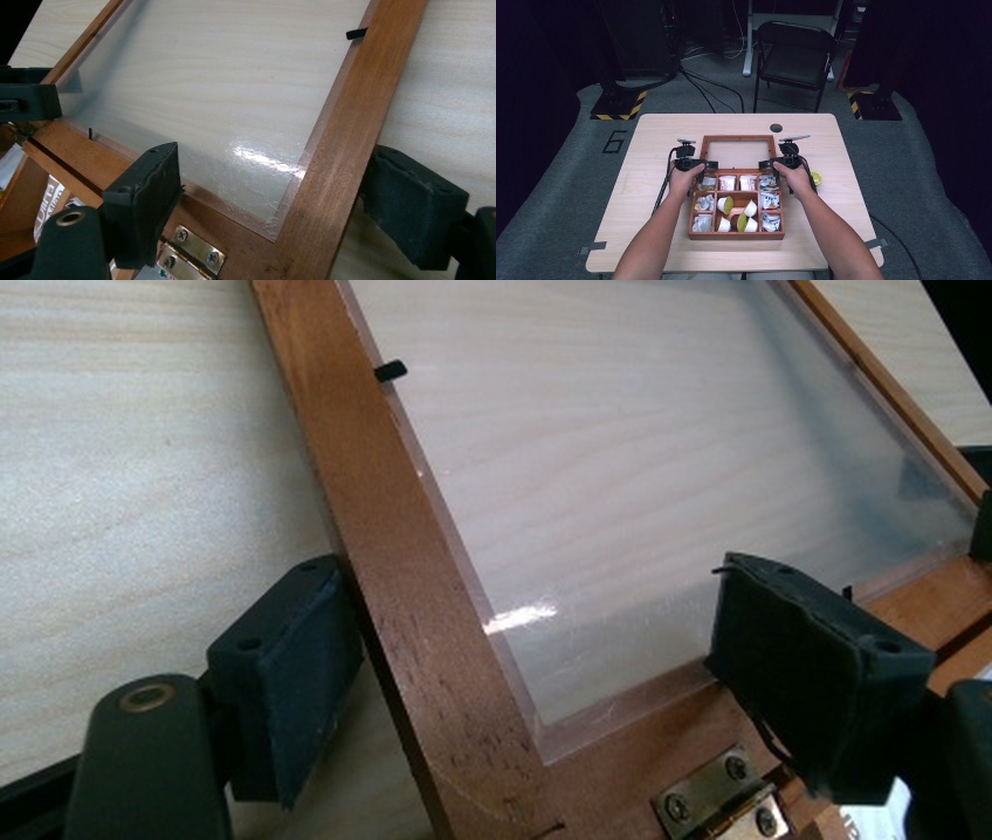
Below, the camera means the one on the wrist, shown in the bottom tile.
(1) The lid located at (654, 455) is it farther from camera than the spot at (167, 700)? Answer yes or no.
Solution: Yes
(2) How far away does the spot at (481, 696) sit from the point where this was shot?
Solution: Approx. 77 millimeters
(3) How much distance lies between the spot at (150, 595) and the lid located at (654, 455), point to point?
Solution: Approx. 157 millimeters
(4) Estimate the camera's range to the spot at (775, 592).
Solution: Approx. 70 millimeters
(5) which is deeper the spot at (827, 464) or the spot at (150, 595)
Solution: The spot at (827, 464)
